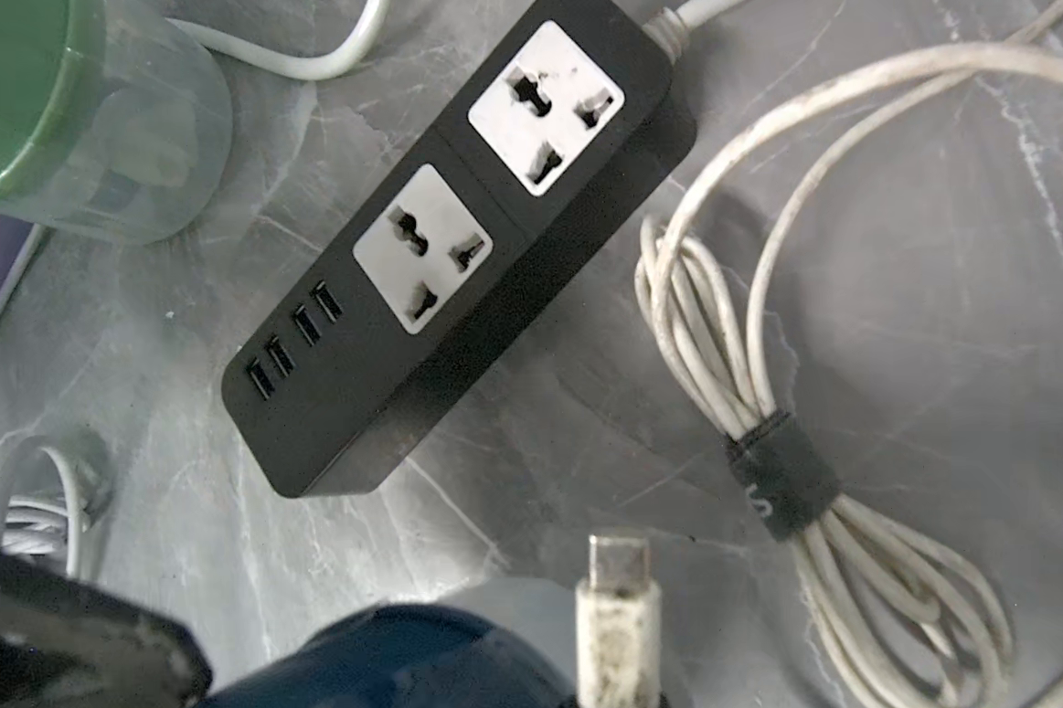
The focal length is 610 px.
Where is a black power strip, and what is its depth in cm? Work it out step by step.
Pixel: (562, 133)
Opposite edges: (256, 459), (648, 37)
Span in the image = sqrt((648 - 256)**2 + (459 - 37)**2) = 576 px
True span ~ 15.8 cm
Depth = focal length * true span / span in the image = 610 * 15.8 / 576 = 16.7 cm
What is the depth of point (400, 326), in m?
0.174
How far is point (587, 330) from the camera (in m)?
0.188
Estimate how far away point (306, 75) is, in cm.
22.5
